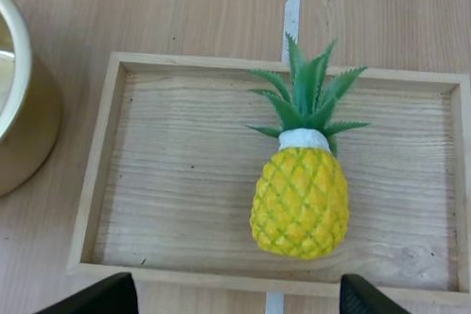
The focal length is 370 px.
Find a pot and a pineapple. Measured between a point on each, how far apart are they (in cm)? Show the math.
Pot: pixel (17, 95), depth ≈ 20.5 cm
Pineapple: pixel (299, 218), depth ≈ 19.3 cm
Gap in the image plane ≈ 17.3 cm
Depth gap = 20.5 - 19.3 = 1.2 cm
Total distance = sqrt(gap in the image plane^2 + depth gap^2) = sqrt(17.3^2 + 1.2^2) = 17.3 cm
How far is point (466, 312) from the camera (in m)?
0.244
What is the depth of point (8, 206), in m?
0.263
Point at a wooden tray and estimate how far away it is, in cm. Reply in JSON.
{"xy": [175, 163], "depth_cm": 26.1}
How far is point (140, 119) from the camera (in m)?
0.269
